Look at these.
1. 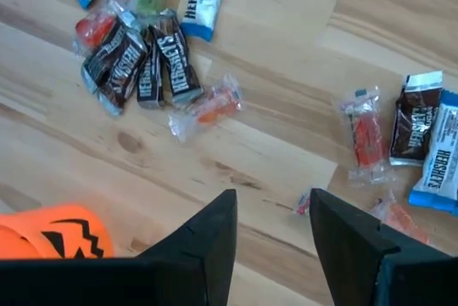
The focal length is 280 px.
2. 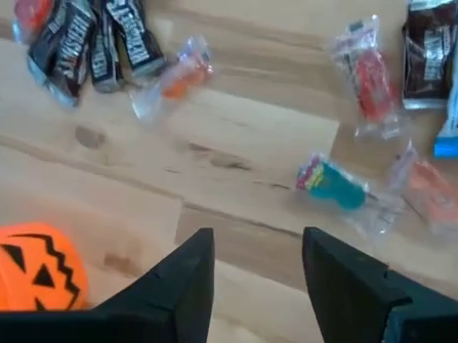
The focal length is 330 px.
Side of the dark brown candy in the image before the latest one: right.
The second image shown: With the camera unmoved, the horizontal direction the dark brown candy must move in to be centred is left.
